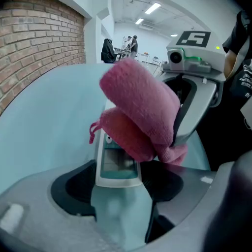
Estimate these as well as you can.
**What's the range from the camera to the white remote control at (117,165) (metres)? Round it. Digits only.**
0.07

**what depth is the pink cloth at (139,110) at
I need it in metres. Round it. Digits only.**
0.05

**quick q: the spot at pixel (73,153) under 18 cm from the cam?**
Yes

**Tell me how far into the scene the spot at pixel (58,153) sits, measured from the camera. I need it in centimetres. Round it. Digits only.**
9

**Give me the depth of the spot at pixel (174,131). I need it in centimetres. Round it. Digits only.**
7

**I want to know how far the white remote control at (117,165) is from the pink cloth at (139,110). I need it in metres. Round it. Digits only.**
0.05

